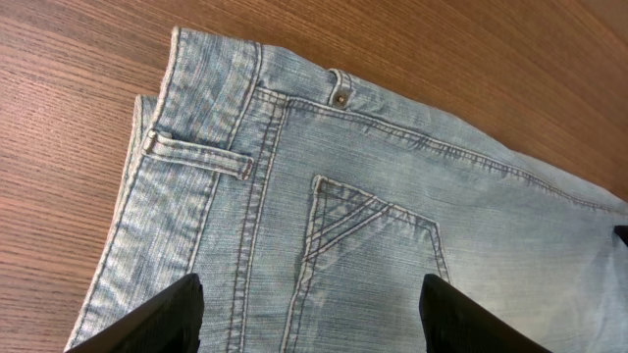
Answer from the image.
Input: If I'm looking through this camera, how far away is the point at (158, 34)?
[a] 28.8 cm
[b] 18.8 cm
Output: b
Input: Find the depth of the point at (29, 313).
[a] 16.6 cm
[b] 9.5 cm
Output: a
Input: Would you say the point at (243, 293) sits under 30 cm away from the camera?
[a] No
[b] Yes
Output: b
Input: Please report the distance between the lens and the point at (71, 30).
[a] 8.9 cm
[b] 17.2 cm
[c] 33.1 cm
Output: b
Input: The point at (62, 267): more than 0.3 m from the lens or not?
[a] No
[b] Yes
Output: a
